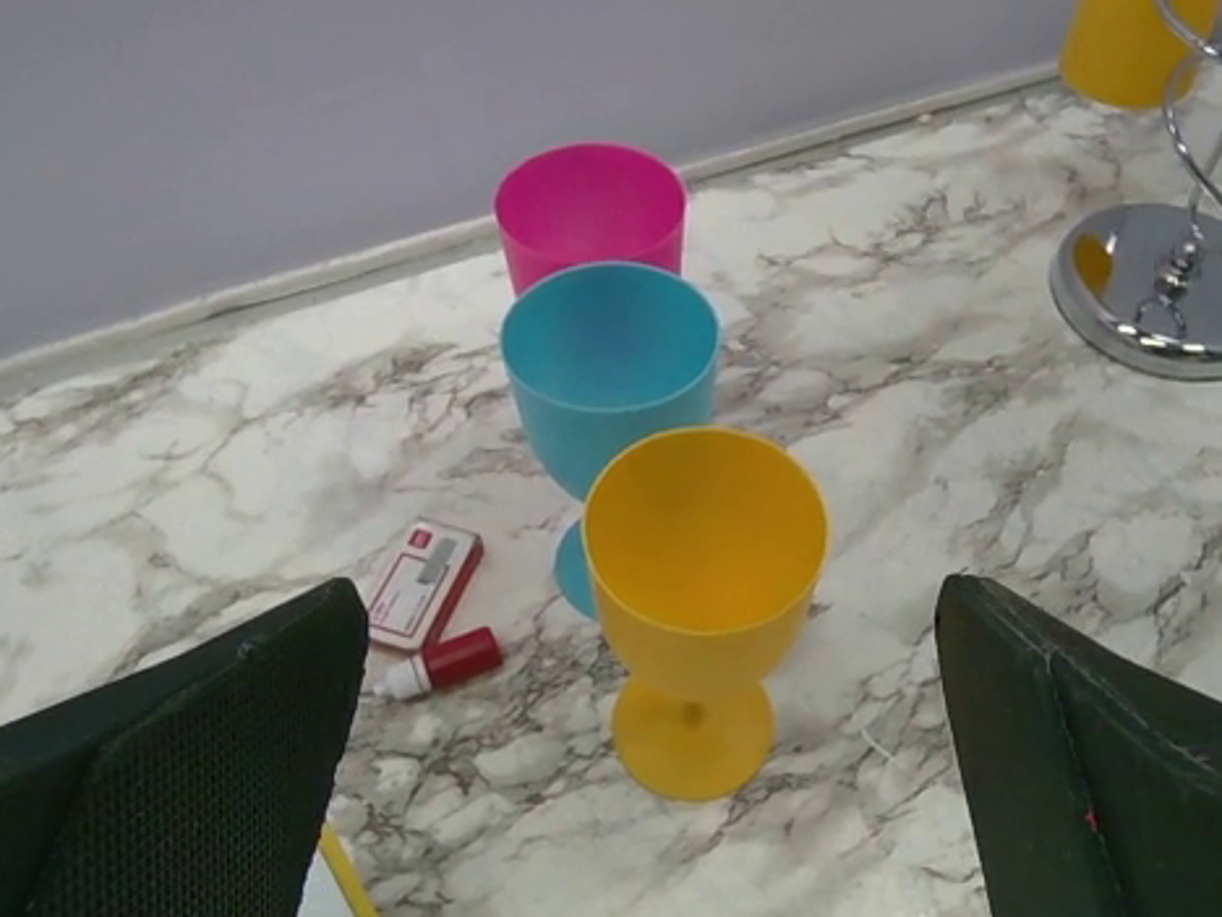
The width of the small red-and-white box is 4.3 centimeters.
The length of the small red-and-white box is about 7.1 centimeters.
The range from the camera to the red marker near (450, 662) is 47.3 centimeters.
